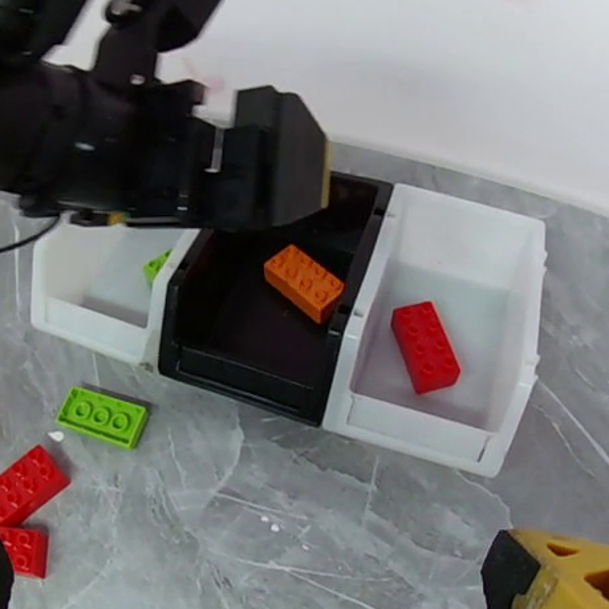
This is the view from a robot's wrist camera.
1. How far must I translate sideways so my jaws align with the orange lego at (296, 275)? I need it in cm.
I'd say 4.0 centimetres right.
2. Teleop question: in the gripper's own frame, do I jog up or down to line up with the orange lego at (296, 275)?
Move down.
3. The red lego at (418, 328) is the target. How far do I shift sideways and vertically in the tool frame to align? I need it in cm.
Move the gripper 12.5 centimetres right and 11.5 centimetres down.
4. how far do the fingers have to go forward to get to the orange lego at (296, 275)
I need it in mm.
333 millimetres along the approach axis.
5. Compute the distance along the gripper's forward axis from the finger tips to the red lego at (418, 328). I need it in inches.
10.9 inches from the fingertips.
